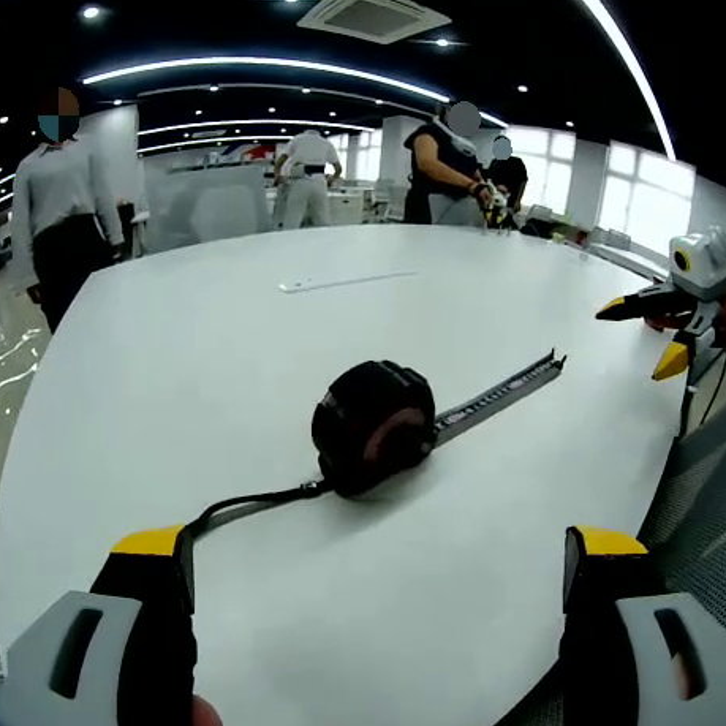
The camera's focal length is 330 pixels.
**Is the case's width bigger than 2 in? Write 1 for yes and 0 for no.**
1

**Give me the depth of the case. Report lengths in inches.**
8 in.

